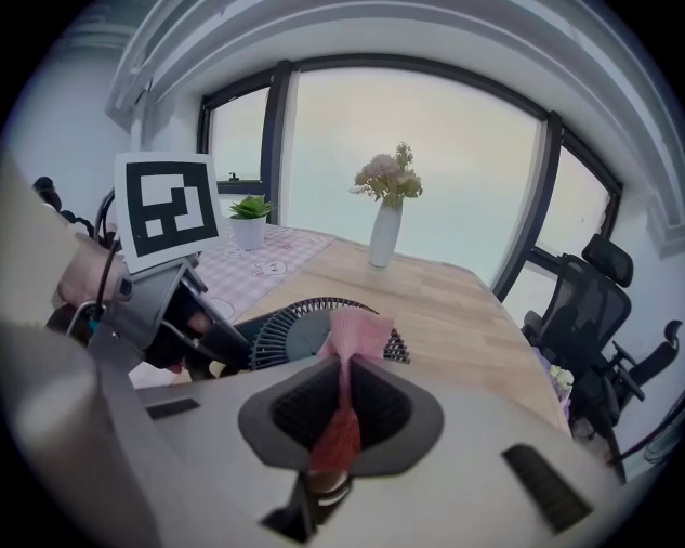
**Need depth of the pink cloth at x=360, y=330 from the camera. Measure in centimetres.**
about 10.9 centimetres

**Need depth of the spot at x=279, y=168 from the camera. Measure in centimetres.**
about 98.6 centimetres

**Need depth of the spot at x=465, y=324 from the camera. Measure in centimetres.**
about 29.3 centimetres

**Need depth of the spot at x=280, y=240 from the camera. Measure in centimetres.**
about 55.8 centimetres

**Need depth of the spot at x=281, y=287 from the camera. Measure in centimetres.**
about 33.1 centimetres

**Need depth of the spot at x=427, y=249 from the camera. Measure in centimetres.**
about 95.3 centimetres

